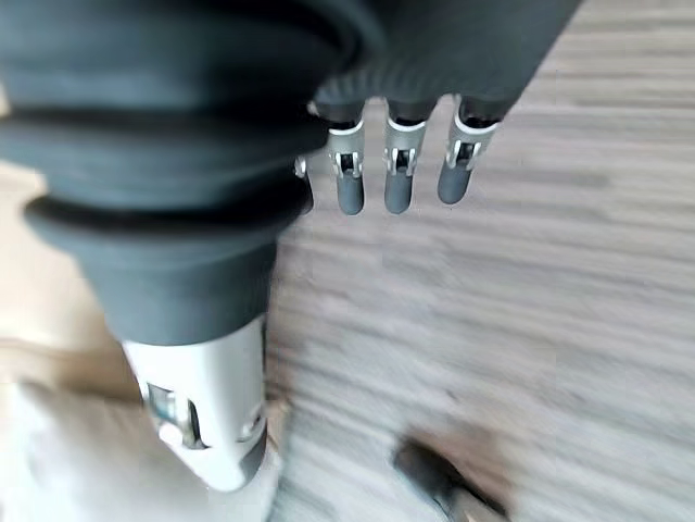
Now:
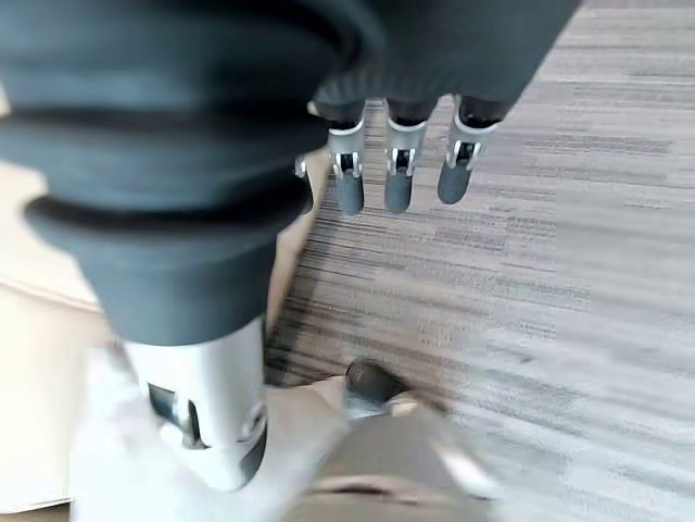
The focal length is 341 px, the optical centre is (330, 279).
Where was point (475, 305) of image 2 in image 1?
[407, 336]
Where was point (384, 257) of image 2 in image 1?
[331, 285]
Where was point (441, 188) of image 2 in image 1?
on the gripper
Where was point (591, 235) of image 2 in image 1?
[522, 271]
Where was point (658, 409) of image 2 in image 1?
[573, 452]
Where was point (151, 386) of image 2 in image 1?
on the gripper
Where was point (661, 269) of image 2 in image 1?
[590, 308]
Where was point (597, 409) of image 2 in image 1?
[512, 447]
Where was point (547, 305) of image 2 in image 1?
[474, 339]
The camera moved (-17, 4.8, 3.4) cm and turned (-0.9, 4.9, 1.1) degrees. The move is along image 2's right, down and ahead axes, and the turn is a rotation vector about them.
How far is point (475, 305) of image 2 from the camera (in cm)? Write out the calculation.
In image 1: (407, 336)
Lens distortion: small
Corrected for the turn = (407, 336) rotated by (0.9, -4.9, -1.1) degrees = (378, 328)
Parallax in x = 378 - 475 = -97 px
Pixels from centre = 378 - 330 = 48 px
Depth = (focal length * move right - pixels from centre * move ahead) / parallax = (341 * (-17) - 48 * 3.4) / (-97) = (-5797 - 163.2) / (-97) = -5960.2 / (-97) = 61.4 cm
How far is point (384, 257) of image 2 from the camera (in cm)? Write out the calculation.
In image 1: (331, 285)
Lens distortion: small
Corrected for the turn = (331, 285) rotated by (0.9, -4.9, -1.1) degrees = (302, 280)
Parallax in x = 302 - 384 = -82 px
Pixels from centre = 302 - 330 = -28 px
Depth = (focal length * move right - pixels from centre * move ahead) / parallax = (341 * (-17) - (-28) * 3.4) / (-82) = (-5797 - (-95.2)) / (-82) = -5701.8 / (-82) = 69.5 cm
